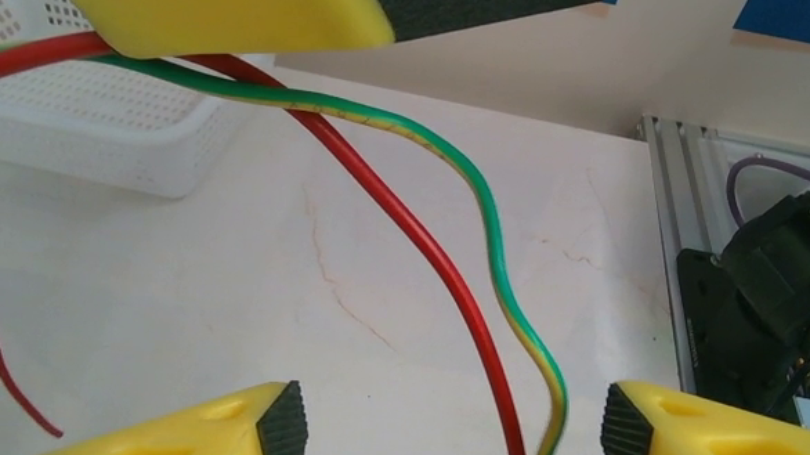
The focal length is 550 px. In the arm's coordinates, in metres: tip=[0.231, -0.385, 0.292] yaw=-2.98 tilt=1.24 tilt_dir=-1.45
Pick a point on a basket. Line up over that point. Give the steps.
Basket: at (69, 125)
Going straight down, the gripper lands: below the picture
Error right in the picture ≈ -0.249 m
Error up in the picture ≈ 0.263 m
Picture right, in the arm's axes = (cos(yaw), sin(yaw)) = (cos(-2.98), sin(-2.98)) = (-0.987, -0.161)
Picture up, in the arm's axes = (-sin(yaw), cos(yaw)) = (0.161, -0.987)
Move = error right × picture right + error up × picture up = -0.249 × (-0.987, -0.161) + 0.263 × (0.161, -0.987) = (0.288, -0.219) m
Target = tip + move = (0.231, -0.385) + (0.288, -0.219) = (0.519, -0.604) m
Length of the move = √(0.288² + (-0.219)²) = 0.362 m
Lined up to begin with (within 0.02 m)? 0.362 ≥ 0.02, so no
